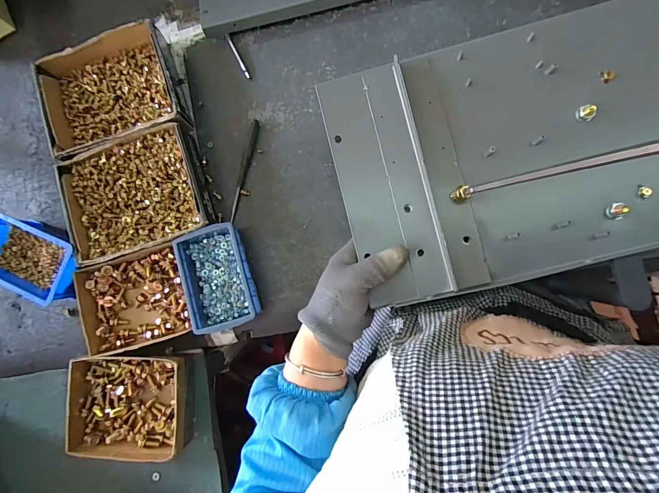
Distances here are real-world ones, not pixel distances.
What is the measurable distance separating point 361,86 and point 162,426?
54.5cm

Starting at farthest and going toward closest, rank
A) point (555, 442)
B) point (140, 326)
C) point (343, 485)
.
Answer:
point (140, 326), point (343, 485), point (555, 442)

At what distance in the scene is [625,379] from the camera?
19.5 cm

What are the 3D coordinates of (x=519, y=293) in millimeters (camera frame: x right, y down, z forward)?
(209, 52, 373)

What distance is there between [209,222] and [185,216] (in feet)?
0.221

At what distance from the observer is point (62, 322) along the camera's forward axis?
561mm

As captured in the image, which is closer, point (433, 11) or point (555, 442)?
point (555, 442)

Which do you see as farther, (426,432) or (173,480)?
(173,480)

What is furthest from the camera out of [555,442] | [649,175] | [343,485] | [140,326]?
[140,326]

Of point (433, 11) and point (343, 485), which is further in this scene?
point (433, 11)

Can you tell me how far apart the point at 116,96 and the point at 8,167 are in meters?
0.239

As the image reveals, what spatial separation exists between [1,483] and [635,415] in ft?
2.927

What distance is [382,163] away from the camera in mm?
357

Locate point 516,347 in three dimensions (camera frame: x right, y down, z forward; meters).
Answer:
(0.137, 0.074, 0.250)

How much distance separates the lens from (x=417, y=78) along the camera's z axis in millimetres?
362

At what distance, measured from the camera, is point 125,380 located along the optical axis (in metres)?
0.520

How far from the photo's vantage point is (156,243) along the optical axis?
0.497 meters

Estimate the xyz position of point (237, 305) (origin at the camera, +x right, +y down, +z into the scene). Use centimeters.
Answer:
(-14.1, 9.1, 52.0)

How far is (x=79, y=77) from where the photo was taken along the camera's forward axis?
1.904ft

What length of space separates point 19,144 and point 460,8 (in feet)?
2.582

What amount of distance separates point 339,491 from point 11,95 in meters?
0.843

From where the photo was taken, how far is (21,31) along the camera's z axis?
0.622m

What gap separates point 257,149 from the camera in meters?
0.549
